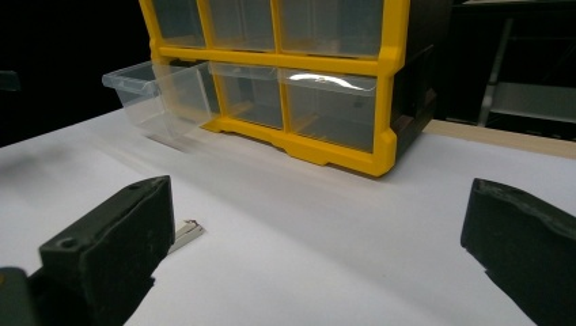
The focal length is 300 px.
> Point [303, 193] is how far from the camera? Roughly is fine.
298 millimetres.
> Depth check: is point [468, 292] in front of point [146, 193] from the camera's point of view?
No.
> Check whether the distance from the camera to point [492, 65] exceeds 3000 millimetres.
No.
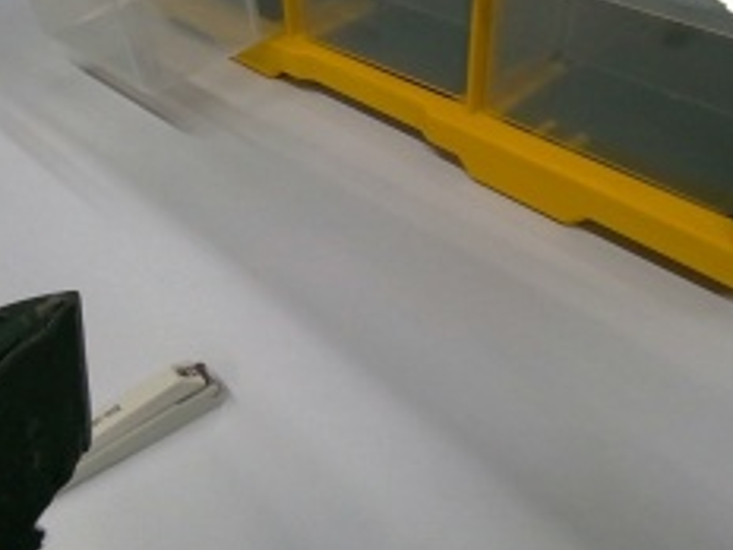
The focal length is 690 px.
> Point [418, 507] is how far from the camera? Roughly is fine.
192 millimetres.
> Depth check: is point [77, 542] in front of point [507, 52] from the camera's point of view?
Yes.
> Check whether the distance from the camera to point [706, 175] exceeds 300 millimetres.
No.
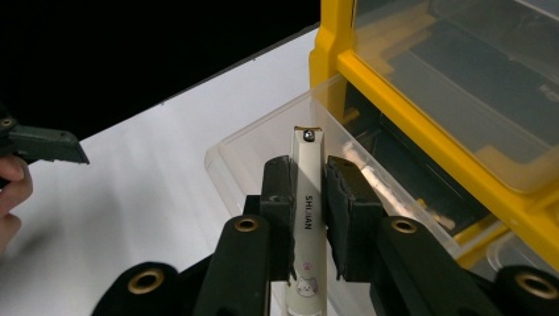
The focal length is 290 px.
> Point [533, 123] is how far from the camera? Roughly is fine.
96 millimetres.
> Depth check: is point [227, 82] in front of point [49, 146] from the camera's point of view?
No.
> Check whether the distance from the camera to point [311, 245] exceeds 60 millimetres.
Yes.
